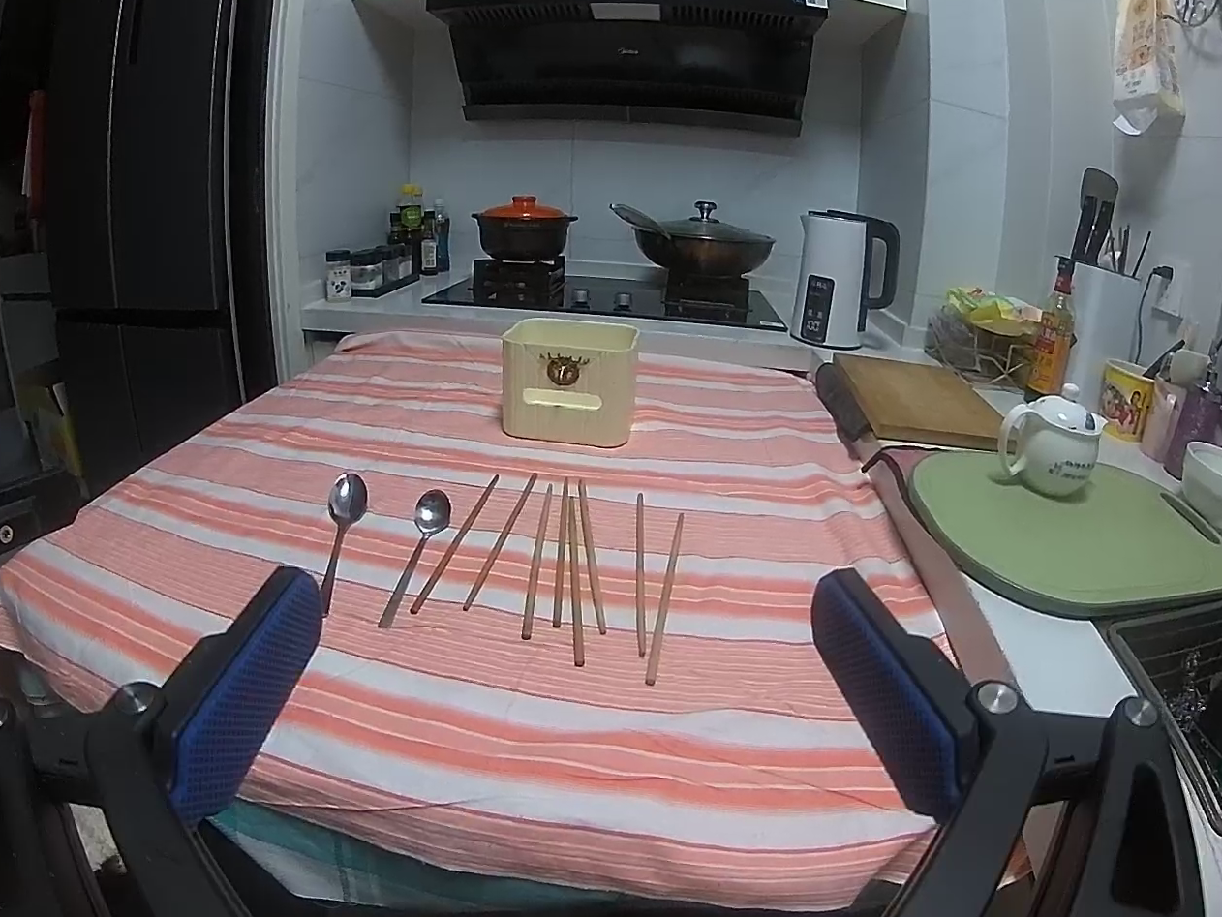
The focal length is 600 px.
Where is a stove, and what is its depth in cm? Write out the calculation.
Pixel: (512, 286)
Edges: (471, 278), (770, 304)
Size in the image = √((770 - 471)² + (304 - 278)²) = 300 px
Real size ≈ 70.2 cm
Distance = focal length · real size / size in the image = 600 · 70.2 / 300 = 140.4 cm
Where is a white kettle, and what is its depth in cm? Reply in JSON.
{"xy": [835, 298], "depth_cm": 96.9}
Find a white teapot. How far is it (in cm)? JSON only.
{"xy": [1055, 451], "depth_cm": 42.5}
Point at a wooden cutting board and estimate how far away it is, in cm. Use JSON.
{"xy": [921, 403], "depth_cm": 68.0}
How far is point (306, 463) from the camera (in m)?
0.649
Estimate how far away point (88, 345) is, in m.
1.300
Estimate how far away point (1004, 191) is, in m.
0.901
